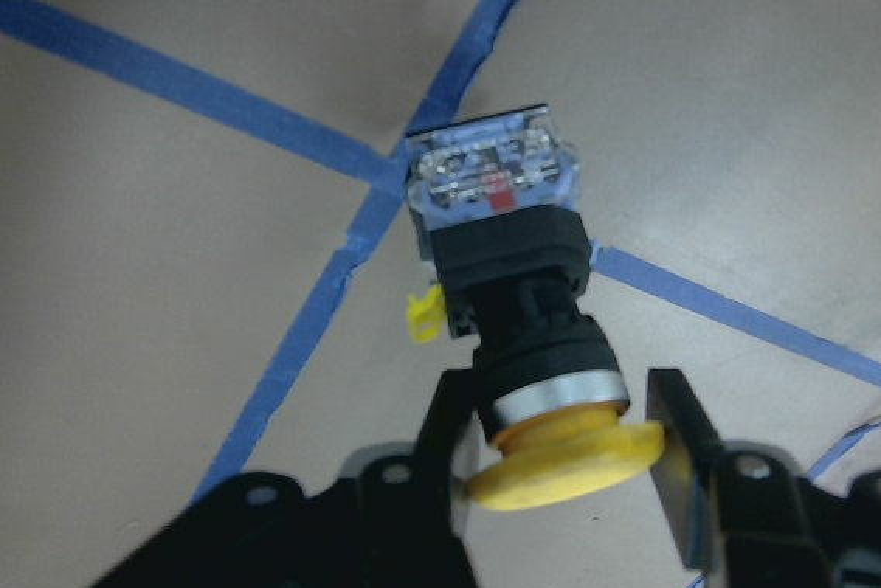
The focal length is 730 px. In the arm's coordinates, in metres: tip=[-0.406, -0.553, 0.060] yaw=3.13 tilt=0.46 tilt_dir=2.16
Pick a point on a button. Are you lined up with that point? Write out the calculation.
Button: at (504, 253)
Going straight down, the gripper lands at: (490, 248)
Offset right in the image ≈ -0.009 m
Offset up in the image ≈ 0.038 m
Image right, in the arm's axes = (cos(yaw), sin(yaw)) = (cos(3.13), sin(3.13)) = (-1.000, 0.012)
Image up, in the arm's axes = (-sin(yaw), cos(yaw)) = (-0.012, -1.000)
Move = offset right × image right + offset up × image up = -0.009 × (-1.000, 0.012) + 0.038 × (-0.012, -1.000) = (0.009, -0.038) m
New position = tip + move = (-0.406, -0.553) + (0.009, -0.038) = (-0.397, -0.591) m
Length of the move = √(0.009² + (-0.038)²) = 0.039 m
Lined up (within 0.02 m)? 0.039 ≥ 0.02, so no
